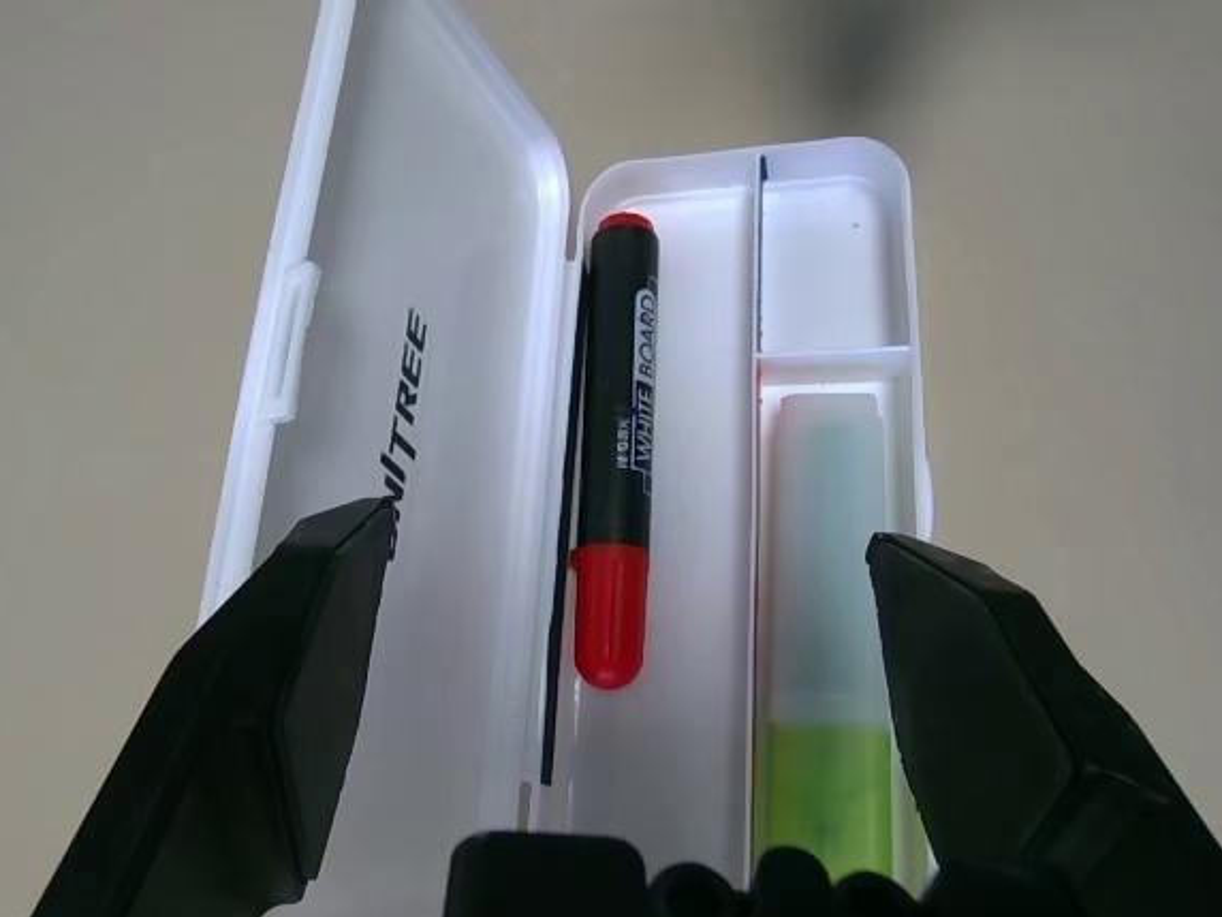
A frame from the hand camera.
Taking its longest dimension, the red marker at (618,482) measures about 12.6 centimeters.
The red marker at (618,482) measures 1.7 centimeters across.
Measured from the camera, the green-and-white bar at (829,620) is 18.8 centimeters away.
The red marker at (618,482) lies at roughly 20.4 centimeters from the camera.
